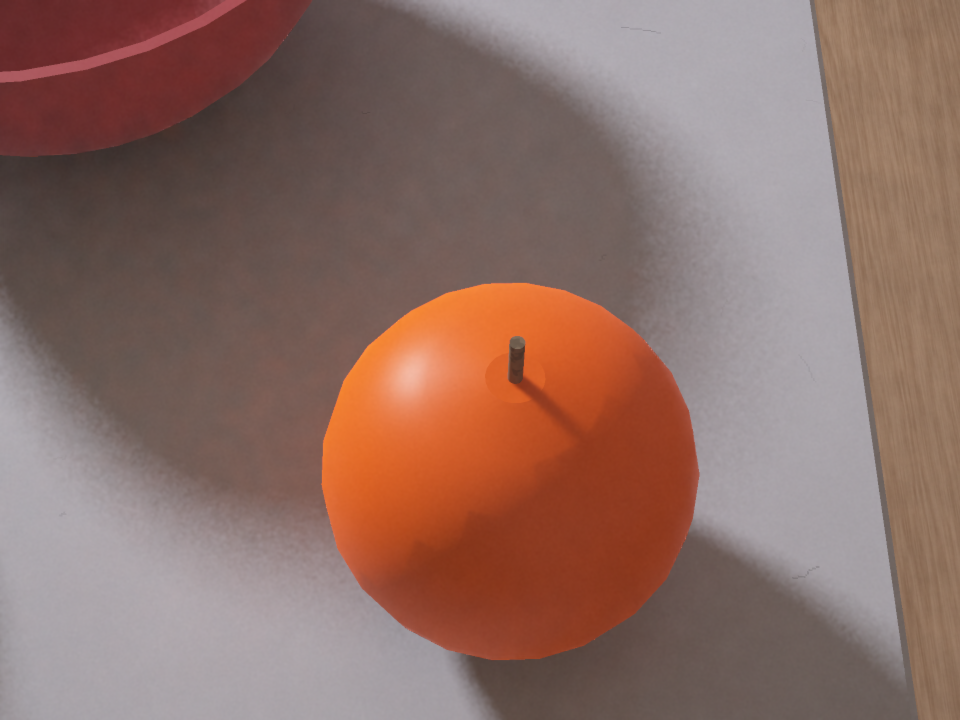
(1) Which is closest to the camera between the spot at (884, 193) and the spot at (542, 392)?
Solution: spot at (542, 392)
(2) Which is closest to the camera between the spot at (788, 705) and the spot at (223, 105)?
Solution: spot at (788, 705)
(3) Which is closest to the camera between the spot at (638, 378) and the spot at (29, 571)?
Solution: spot at (638, 378)
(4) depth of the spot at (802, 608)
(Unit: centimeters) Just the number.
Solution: 24.7
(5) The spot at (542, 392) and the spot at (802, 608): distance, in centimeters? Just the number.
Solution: 8.4
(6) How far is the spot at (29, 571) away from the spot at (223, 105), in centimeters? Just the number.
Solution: 13.1
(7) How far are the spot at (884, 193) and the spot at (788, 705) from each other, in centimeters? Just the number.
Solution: 133.6
